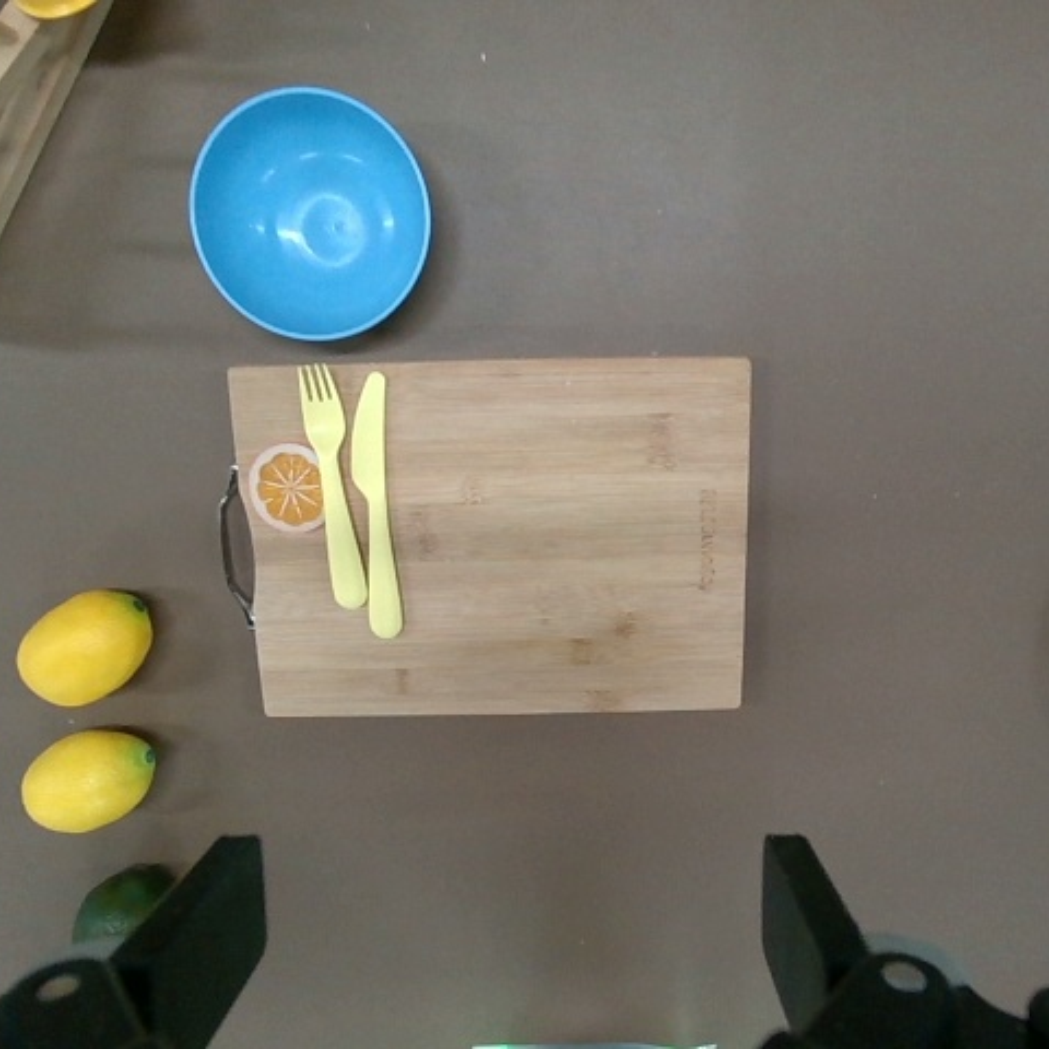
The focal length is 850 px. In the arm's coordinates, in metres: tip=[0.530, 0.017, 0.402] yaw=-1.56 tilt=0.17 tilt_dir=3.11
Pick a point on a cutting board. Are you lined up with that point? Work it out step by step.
Cutting board: pixel (569, 492)
Going straight down, the gripper lands at: (555, 474)
Offset right in the picture ≈ 0.009 m
Offset up in the picture ≈ -0.012 m
Picture right, in the arm's axes = (cos(yaw), sin(yaw)) = (cos(-1.56), sin(-1.56)) = (0.011, -1.000)
Picture up, in the arm's axes = (-sin(yaw), cos(yaw)) = (1.000, 0.011)
Move = offset right * picture right + offset up * picture up = 0.009 * (0.011, -1.000) + (-0.012) * (1.000, 0.011) = (-0.012, -0.009) m
Target = tip + move = (0.530, 0.017) + (-0.012, -0.009) = (0.518, 0.008) m
Distance to move = sqrt((-0.012)^2 + (-0.009)^2) = 0.015 m
Lined up (within 0.02 m)? 0.015 < 0.02, so yes
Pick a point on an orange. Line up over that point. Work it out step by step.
Orange: pixel (283, 490)
Going straight down, the gripper lands at: (555, 474)
Offset right in the picture ≈ -0.174 m
Offset up in the picture ≈ -0.005 m
Picture right, in the arm's axes = (cos(yaw), sin(yaw)) = (cos(-1.56), sin(-1.56)) = (0.011, -1.000)
Picture up, in the arm's axes = (-sin(yaw), cos(yaw)) = (1.000, 0.011)
Move = offset right * picture right + offset up * picture up = -0.174 * (0.011, -1.000) + (-0.005) * (1.000, 0.011) = (-0.007, 0.174) m
Target = tip + move = (0.530, 0.017) + (-0.007, 0.174) = (0.523, 0.191) m
Distance to move = sqrt((-0.007)^2 + 0.174^2) = 0.174 m
Lined up before the move (within 0.02 m)? 0.174 >= 0.02, so no
